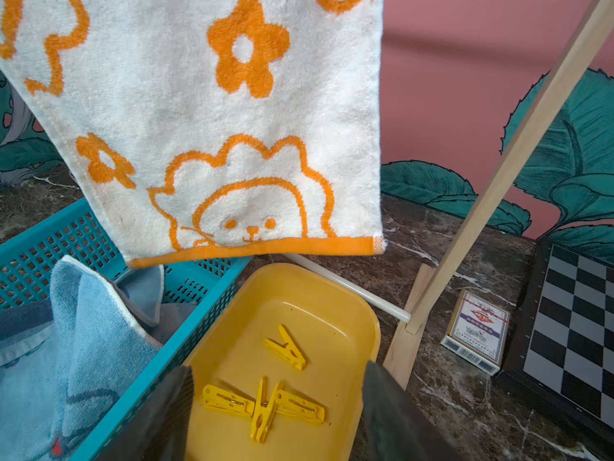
How close are the fingertips to the basket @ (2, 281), distance-wise? Roughly is fine. Use a full sentence.
The separation between the fingertips and the basket measures 15 in.

Suppose you drive the end effector forward by 7 in. Would you still come up short of the end clothespin @ (223, 401)?
No.

In the eye-in-hand camera, how far vertically is the light blue towel @ (16, 378) from the gripper's approach line? Roughly is fine. Use a full sentence.
Seen from the wrist camera, the light blue towel @ (16, 378) sits off the gripper axis vertically, at 7 in down.

How far ahead of the fingertips, along the gripper's axis, is the light blue towel @ (16, 378)? Roughly is fine. Use a full sentence.
The forward offset of the light blue towel @ (16, 378) from the gripper's fingertips along the gripper's axis is 5 in.

How far in the gripper's pointing direction does the cream towel @ (193, 77) lie beyond the fingertips? Roughly is fine. Use a full sentence.
For the fingertips to be even with the cream towel @ (193, 77), the arm must advance 6 in.

Looking at the image, how far left or right of the fingertips is the cream towel @ (193, 77)? Roughly is fine. Use a full sentence.
I need to move sideways to line up with the cream towel @ (193, 77), and the move is 2 in left.

